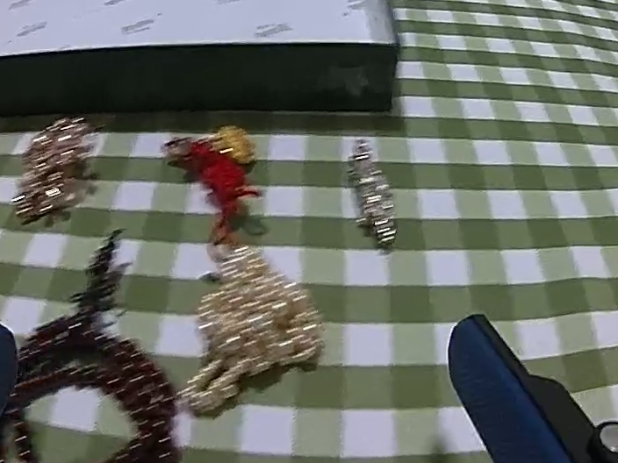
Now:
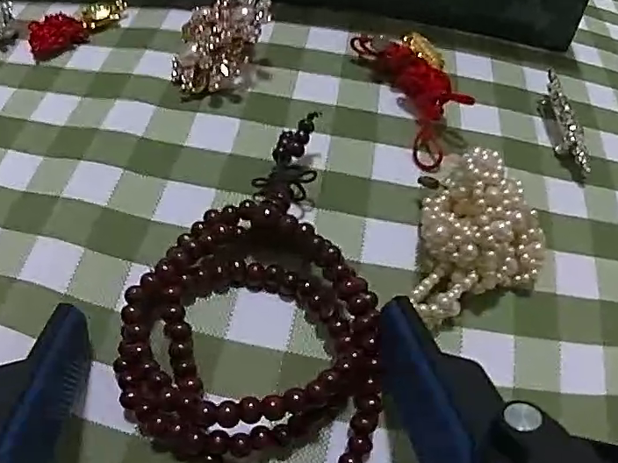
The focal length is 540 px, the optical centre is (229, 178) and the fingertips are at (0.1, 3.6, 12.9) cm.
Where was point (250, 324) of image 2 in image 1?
[68, 413]
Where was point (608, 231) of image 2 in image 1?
[411, 294]
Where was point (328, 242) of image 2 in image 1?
[127, 343]
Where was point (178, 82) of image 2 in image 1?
[18, 208]
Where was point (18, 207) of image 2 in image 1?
out of view
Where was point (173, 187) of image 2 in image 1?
[12, 302]
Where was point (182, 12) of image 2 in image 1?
[32, 135]
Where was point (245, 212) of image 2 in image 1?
[63, 326]
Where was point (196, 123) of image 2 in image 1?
[32, 242]
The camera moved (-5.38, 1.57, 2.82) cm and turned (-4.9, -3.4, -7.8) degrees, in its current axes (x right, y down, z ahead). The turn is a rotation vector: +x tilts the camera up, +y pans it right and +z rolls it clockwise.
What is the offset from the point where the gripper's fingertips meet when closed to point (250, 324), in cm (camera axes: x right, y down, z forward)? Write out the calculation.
Match in image 1: (68, 413)
Lens distortion: too large to triangulate
Estimated depth: about 12.7 cm
Right of the camera = (x - centre x) * depth / focal length = (250 - 229) * 12.7 / 540 = 0.5 cm
Down from the camera = (y - centre y) * depth / focal length = (324 - 178) * 12.7 / 540 = 3.4 cm
Offset = (right, down, depth) - fingertips = (0.5, 3.4, 12.7) - (0.1, 3.6, 12.9) = (0.4, -0.2, -0.2) cm
Would closing now pinch that exact spot? yes
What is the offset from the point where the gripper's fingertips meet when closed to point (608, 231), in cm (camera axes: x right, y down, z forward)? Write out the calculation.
Match in image 1: (411, 294)
Lens distortion: too large to triangulate
Estimated depth: about 13.6 cm
Right of the camera: about 11.8 cm
Down from the camera: about 1.7 cm
Offset = (right, down, depth) - fingertips = (11.8, 1.7, 13.6) - (0.1, 3.6, 12.9) = (11.7, -1.9, 0.7) cm
Would closing now pinch that exact spot? no
